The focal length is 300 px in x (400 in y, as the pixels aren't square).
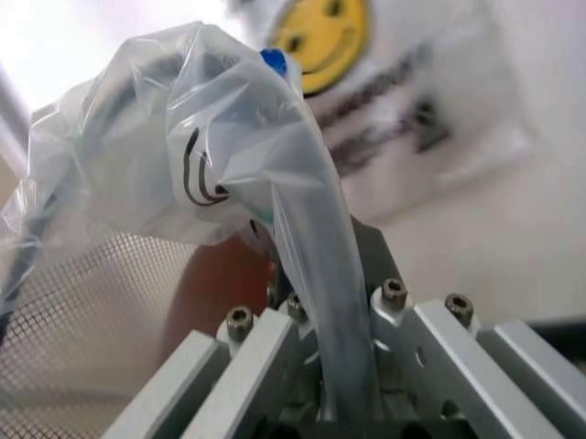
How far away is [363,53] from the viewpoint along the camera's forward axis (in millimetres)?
318

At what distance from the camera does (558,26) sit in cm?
25.5

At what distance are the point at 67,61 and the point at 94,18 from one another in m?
0.151

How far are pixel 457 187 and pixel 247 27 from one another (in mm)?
285

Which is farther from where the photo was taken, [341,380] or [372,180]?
[372,180]

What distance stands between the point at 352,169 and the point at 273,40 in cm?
15.3

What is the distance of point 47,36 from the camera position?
2.037 ft

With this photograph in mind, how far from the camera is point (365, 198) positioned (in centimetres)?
38.8

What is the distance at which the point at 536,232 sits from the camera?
32.2 centimetres

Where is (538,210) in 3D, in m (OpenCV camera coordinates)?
(0.264, -0.009, 0.313)

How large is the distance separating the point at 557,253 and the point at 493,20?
20.2 cm

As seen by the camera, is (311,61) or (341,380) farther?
(311,61)

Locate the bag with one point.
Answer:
[210, 137]

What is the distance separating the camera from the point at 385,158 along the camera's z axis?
13.89 inches

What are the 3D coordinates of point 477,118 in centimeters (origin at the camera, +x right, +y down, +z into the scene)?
(18.7, -7.8, 29.5)

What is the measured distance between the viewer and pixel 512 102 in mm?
282

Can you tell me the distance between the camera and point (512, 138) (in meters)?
0.293
